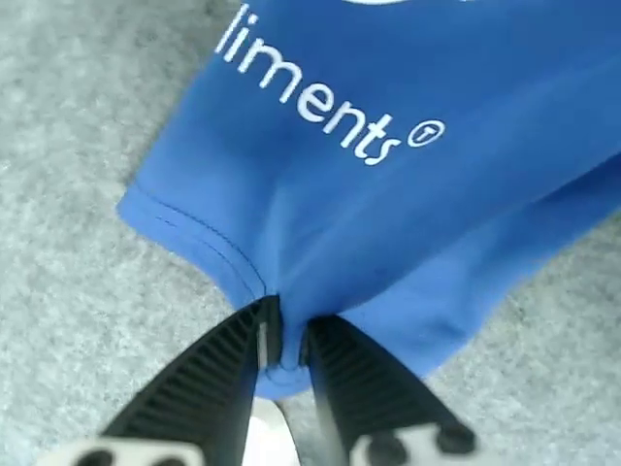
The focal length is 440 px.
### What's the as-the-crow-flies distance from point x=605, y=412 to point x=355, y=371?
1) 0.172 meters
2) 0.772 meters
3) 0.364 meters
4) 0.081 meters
1)

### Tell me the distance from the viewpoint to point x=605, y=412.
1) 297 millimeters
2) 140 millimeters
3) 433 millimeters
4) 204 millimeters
4)

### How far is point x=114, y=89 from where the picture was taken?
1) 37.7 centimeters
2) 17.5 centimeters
2)

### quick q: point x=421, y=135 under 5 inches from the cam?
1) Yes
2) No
2)

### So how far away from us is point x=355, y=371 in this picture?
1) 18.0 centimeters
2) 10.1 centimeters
2)

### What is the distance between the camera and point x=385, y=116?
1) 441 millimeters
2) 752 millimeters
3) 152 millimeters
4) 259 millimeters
3)

